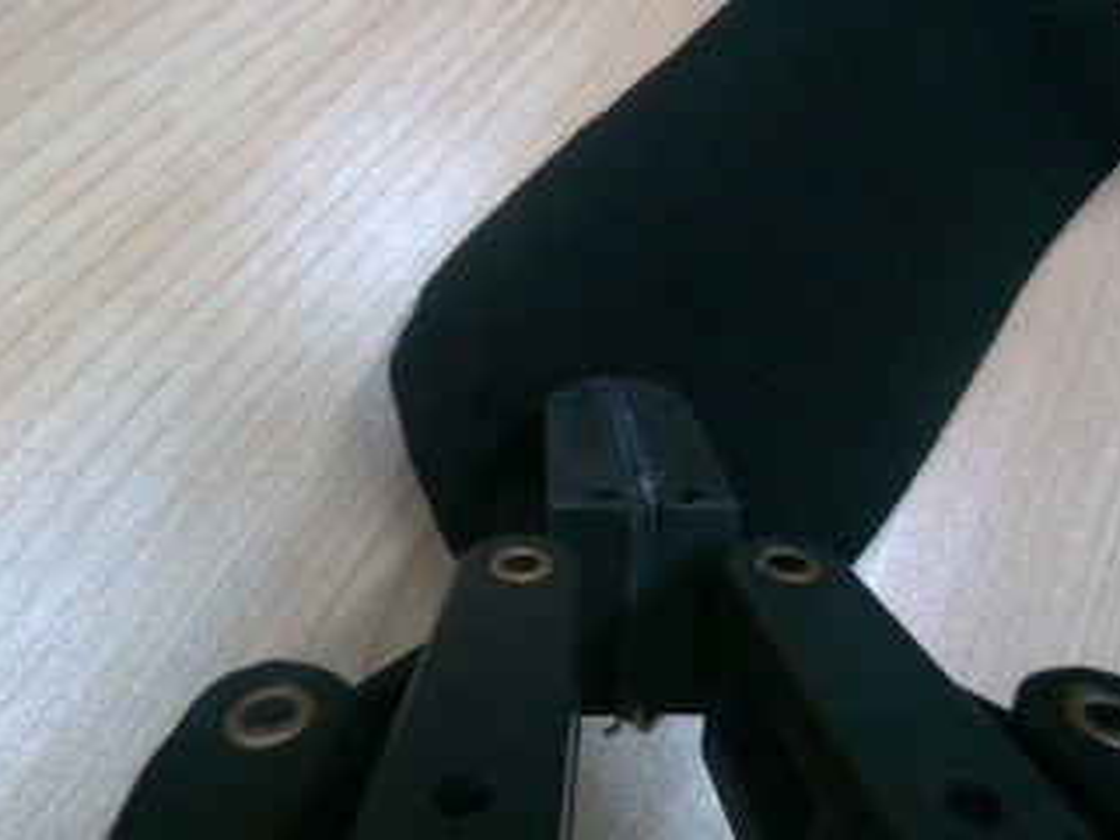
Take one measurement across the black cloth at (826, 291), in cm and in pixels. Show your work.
True size ~ 8.1 cm
Edge pixels: (599, 118), (961, 393)
Size in pixels = sqrt((961 - 599)**2 + (393 - 118)**2) = 455 px
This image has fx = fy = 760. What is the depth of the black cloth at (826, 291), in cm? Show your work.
Distance from the camera = focal length * true size / size in pixels = 760 * 8.1 / 455 = 13.5 cm
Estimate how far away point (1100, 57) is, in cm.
15.8
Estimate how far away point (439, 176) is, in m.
0.13
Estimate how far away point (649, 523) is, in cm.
7.7
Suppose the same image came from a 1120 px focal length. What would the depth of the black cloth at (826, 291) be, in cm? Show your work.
Distance from the camera = focal length * true size / size in pixels = 1120 * 8.1 / 455 = 19.9 cm
